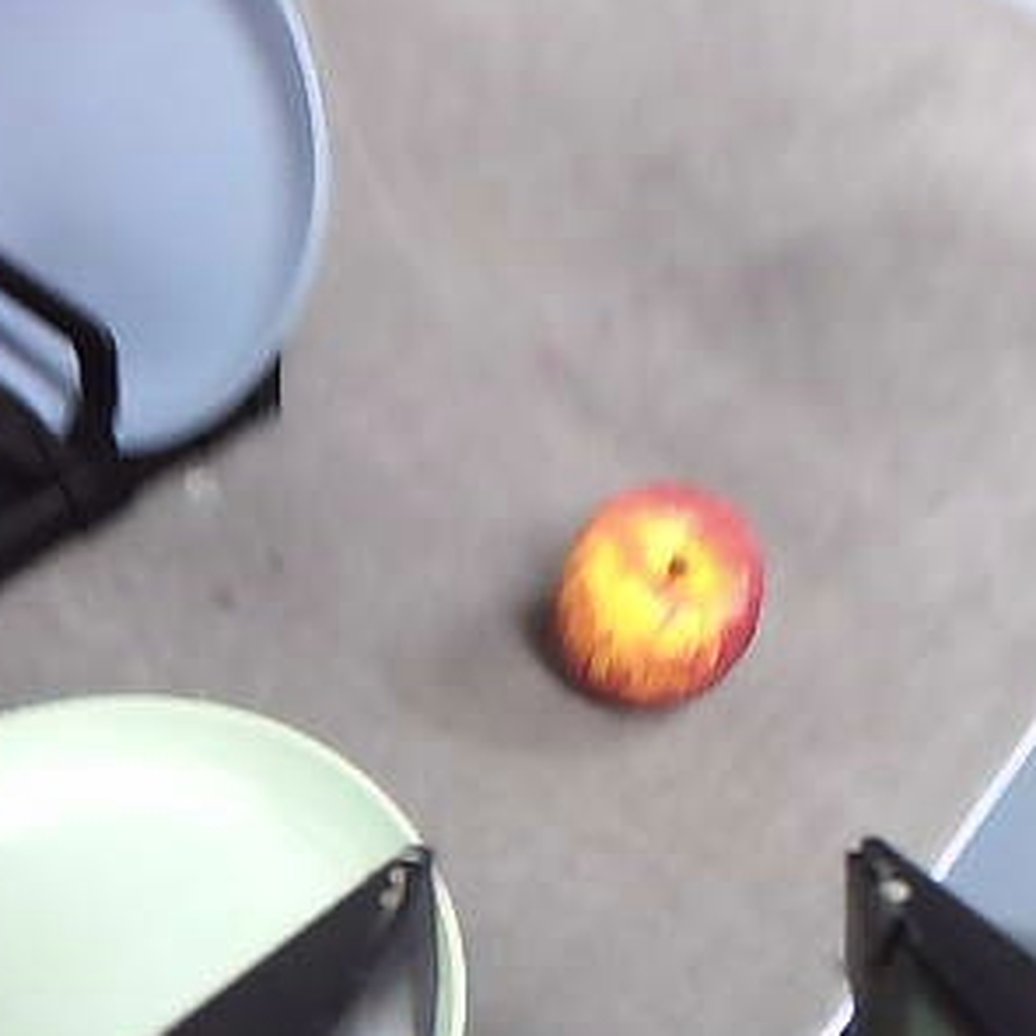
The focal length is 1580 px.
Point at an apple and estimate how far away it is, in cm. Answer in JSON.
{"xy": [656, 593], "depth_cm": 51.9}
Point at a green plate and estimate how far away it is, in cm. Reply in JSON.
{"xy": [26, 943], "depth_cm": 46.8}
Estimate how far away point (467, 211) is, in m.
0.73
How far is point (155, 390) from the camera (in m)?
0.56
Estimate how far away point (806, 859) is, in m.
0.54
